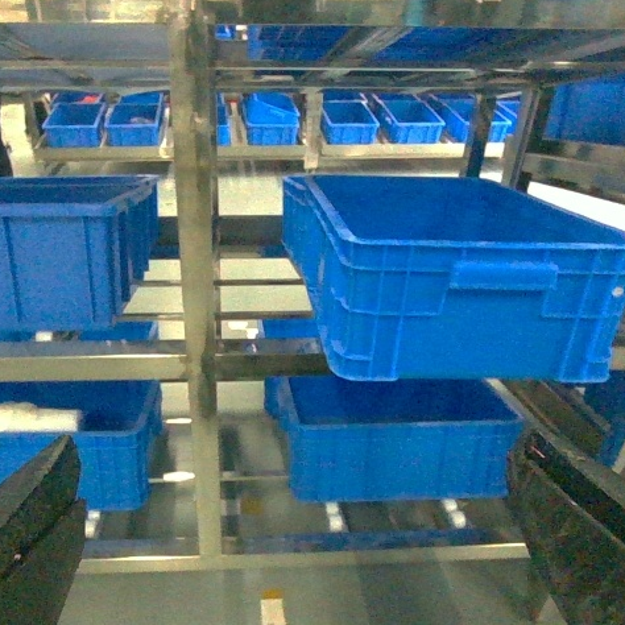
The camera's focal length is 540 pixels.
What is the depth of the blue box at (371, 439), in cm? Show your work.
Physical size ≈ 41.3 cm
Edge pixels: (289, 439), (516, 439)
Size in pixels = 516 − 289 = 227 px
Depth = focal length × physical size ÷ size in pixels = 540 × 41.3 ÷ 227 = 98.2 cm
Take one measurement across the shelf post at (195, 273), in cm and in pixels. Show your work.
Physical size ≈ 4.2 cm
Edge pixels: (181, 274), (216, 273)
Size in pixels = √((216 − 181)² + (274 − 273)²) = 35 px
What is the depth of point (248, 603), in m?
1.104
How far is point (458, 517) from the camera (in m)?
0.976
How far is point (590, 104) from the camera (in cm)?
112.0
